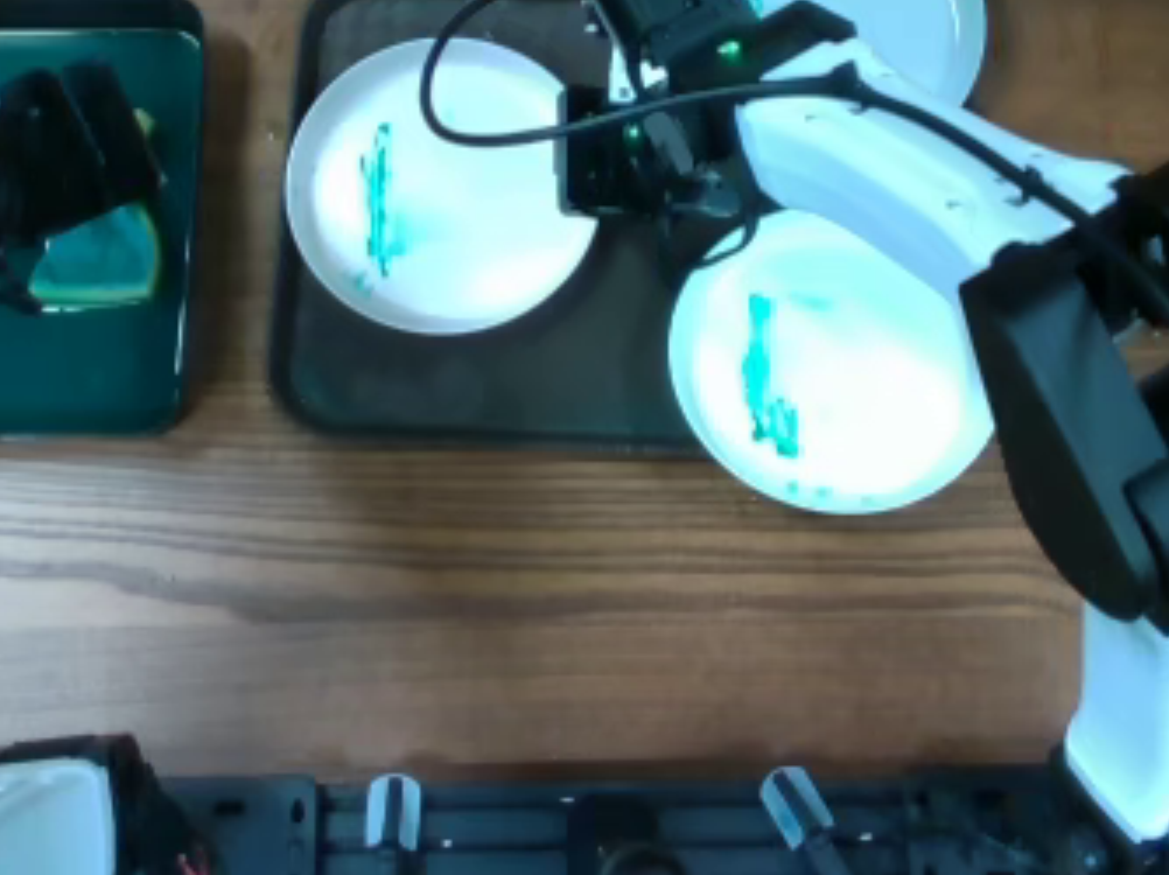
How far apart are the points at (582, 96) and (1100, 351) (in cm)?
40.0
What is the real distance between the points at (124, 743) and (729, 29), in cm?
41.9
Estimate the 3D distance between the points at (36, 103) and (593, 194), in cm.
28.6
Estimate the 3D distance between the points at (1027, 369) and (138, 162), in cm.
40.7
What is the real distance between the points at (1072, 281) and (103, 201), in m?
0.409
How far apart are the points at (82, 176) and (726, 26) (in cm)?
29.5
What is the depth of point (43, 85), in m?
0.691
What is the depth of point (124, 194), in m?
0.714
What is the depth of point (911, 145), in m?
0.576
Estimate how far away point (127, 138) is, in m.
0.713
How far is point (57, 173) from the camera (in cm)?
69.2
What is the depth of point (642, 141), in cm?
80.4
